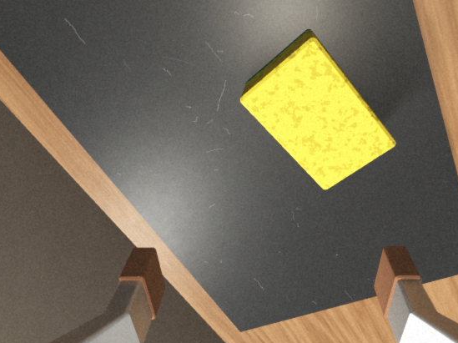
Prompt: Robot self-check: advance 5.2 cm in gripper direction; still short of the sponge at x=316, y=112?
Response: Yes

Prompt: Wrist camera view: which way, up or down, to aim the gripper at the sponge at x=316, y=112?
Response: Up from the camera's view.

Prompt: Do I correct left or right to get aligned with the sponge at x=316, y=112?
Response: Going by the photo, right.

